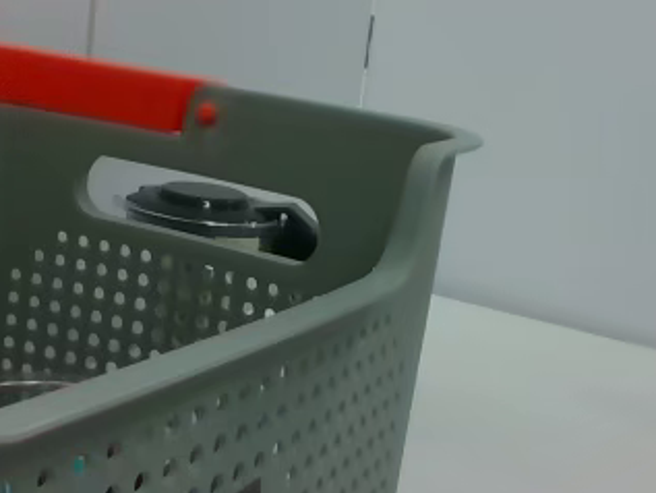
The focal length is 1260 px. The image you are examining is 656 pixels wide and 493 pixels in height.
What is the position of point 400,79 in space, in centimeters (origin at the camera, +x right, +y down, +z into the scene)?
(5.7, -13.2, 99.9)

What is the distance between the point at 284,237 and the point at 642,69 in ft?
1.27

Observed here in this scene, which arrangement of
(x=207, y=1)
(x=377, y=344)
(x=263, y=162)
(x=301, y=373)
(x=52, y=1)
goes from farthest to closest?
1. (x=207, y=1)
2. (x=52, y=1)
3. (x=263, y=162)
4. (x=377, y=344)
5. (x=301, y=373)

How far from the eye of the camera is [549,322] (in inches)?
38.01

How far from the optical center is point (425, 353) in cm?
83.7

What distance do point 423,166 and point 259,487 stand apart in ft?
0.37

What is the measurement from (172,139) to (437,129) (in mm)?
116

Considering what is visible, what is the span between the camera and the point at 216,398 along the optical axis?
0.942 ft

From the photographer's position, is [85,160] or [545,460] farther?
[545,460]

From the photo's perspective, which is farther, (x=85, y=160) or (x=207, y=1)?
(x=207, y=1)

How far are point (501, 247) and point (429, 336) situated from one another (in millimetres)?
133

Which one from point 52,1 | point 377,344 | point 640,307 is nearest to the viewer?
point 377,344

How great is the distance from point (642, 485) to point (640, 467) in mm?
28

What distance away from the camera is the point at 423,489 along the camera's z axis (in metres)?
0.61

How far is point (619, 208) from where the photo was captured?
93.0 cm

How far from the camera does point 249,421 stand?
0.30m

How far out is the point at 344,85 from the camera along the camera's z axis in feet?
3.30

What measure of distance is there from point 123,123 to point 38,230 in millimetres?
61

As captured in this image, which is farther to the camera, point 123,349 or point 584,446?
point 584,446

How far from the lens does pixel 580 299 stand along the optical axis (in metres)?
0.95

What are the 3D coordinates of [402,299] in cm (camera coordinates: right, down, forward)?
(2.3, 1.6, 38.3)

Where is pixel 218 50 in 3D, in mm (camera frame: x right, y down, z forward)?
(-73, -131, 836)

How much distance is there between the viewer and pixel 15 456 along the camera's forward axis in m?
0.23
